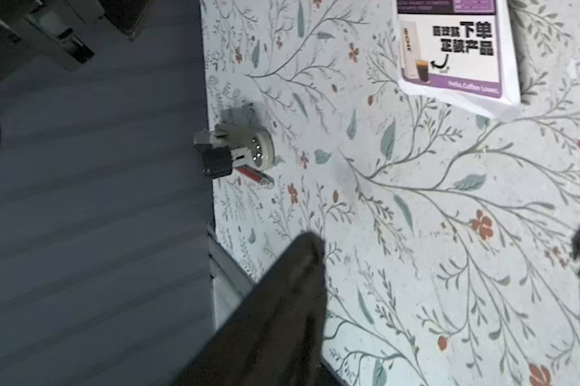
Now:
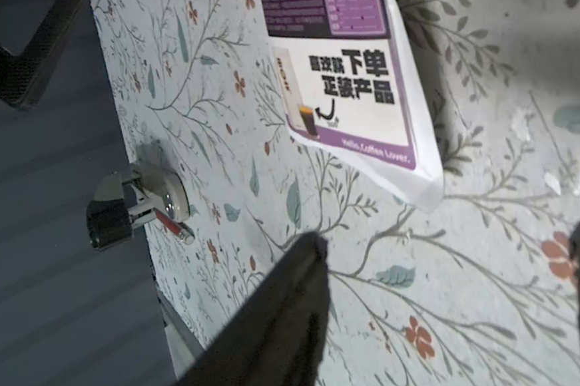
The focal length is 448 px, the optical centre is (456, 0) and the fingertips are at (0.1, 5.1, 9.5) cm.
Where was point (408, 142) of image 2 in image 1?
[499, 79]
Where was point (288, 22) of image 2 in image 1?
[419, 4]
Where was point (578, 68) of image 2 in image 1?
out of view
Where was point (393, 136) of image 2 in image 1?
[489, 76]
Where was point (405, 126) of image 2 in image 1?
[498, 69]
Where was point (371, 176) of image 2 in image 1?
[465, 107]
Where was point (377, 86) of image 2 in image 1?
[482, 45]
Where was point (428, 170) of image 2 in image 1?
[510, 97]
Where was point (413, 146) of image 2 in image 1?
[502, 82]
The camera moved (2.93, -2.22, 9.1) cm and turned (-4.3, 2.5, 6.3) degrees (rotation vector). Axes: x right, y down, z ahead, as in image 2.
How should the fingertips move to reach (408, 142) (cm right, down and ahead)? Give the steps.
Same point in image 1: (499, 79)
Lens distortion: small
Without the rotation = (499, 79) rotated by (4.3, -2.5, -6.3) degrees = (485, 41)
Parallax in y = 41 − 142 = -101 px
Pixels from centre = 41 − 0 = 41 px
Depth = (focal length × move down − pixels from centre × move ahead) ÷ parallax = (448 × (-2.22) − 41 × 9.1) ÷ (-101) = (-994.56 − 373.1) ÷ (-101) = -1367.66 ÷ (-101) = 13.5 cm
Right of the camera ≈ -1.5 cm
Down from the camera ≈ 4.0 cm
Offset = (right, down, depth) − fingertips = (-1.5, 4.0, 13.5) − (0.1, 5.1, 9.5) = (-1.6, -1.1, 4.0) cm
Between the fingers? no
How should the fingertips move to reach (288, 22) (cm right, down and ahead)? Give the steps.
Same point in image 1: (419, 4)
Lens distortion: small
Without the rotation = (419, 4) rotated by (4.3, -2.5, -6.3) degrees = (398, -25)
Parallax in x = 398 − 288 = 110 px
Pixels from centre = 398 − 456 = -58 px
Depth = (focal length × move right − pixels from centre × move ahead) ÷ parallax = (448 × 2.93 − (-58) × 9.1) ÷ 110 = (1312.64 − (-527.8)) ÷ 110 = 1840.44 ÷ 110 = 16.7 cm
Right of the camera = (x − centre x) × depth ÷ focal length = (288 − 456) × 16.7 ÷ 448 = -6.3 cm
Down from the camera = (y − centre y) × depth ÷ focal length = (22 − 0) × 16.7 ÷ 448 = 0.8 cm
Offset = (right, down, depth) − fingertips = (-6.3, 0.8, 16.7) − (0.1, 5.1, 9.5) = (-6.4, -4.3, 7.2) cm
Between the fingers? no
